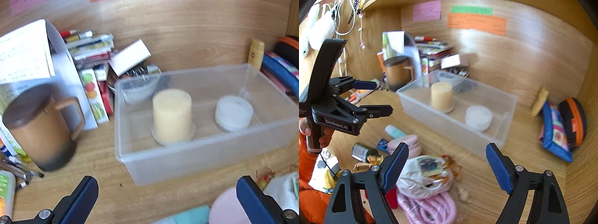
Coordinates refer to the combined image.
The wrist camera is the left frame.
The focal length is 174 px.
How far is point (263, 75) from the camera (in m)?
0.268
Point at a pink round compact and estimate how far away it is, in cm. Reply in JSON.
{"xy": [225, 217], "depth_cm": 14.8}
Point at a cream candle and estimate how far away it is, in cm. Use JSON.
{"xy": [172, 116], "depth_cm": 22.4}
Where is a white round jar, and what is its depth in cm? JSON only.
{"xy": [234, 113], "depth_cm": 26.5}
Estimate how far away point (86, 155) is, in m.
0.258
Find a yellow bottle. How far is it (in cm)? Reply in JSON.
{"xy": [257, 54], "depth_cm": 37.0}
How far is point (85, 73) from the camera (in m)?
0.238
